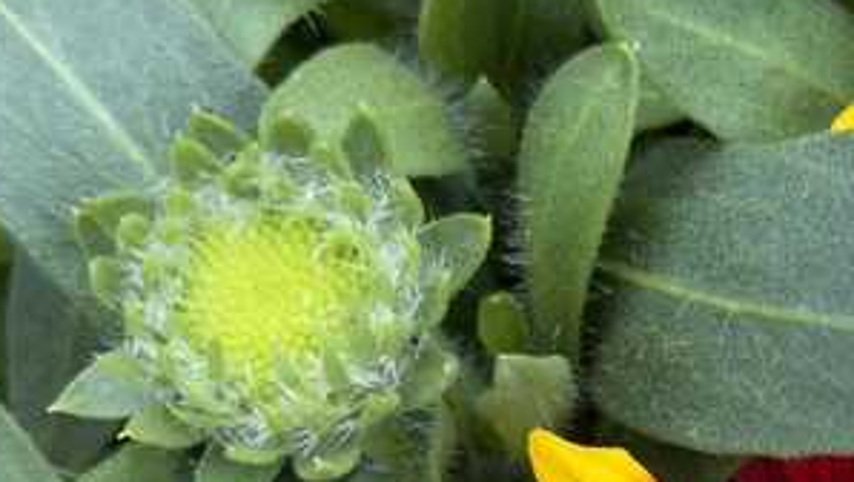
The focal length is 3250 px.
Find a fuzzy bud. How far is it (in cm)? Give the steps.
Pixel: (273, 296)
Edges: (55, 405), (485, 245)
Size in pixels = √((485 - 55)² + (405 - 245)²) = 459 px
Physical size ≈ 3.4 cm
Depth = focal length × physical size / size in pixels = 3250 × 3.4 / 459 = 24.1 cm
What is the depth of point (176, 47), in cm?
25.8
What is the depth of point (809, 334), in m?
0.246
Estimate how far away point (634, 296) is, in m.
0.258
